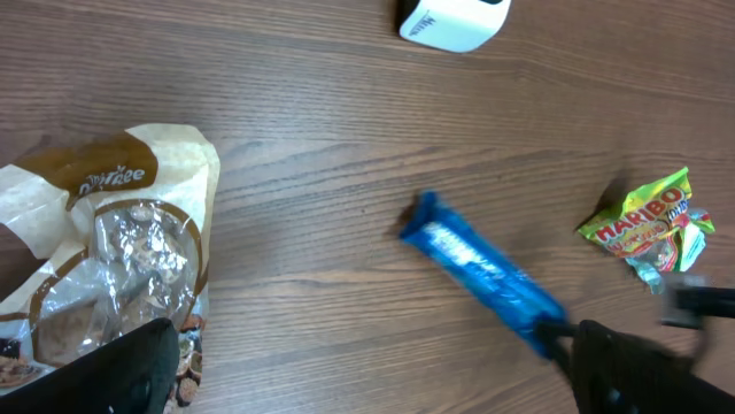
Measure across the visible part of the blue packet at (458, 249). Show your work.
True size ~ 15.6 cm
Endpoints: (413, 212), (542, 319)
Apparent size = sqrt((542 - 413)**2 + (319 - 212)**2) = 168 px
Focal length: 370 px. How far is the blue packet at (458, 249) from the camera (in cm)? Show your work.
Distance from the camera = focal length * true size / apparent size = 370 * 15.6 / 168 = 34.4 cm
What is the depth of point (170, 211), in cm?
25.6
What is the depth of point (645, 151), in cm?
52.7
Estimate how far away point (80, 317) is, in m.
0.240
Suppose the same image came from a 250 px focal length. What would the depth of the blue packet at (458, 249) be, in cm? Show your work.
Distance from the camera = focal length * true size / apparent size = 250 * 15.6 / 168 = 23.2 cm
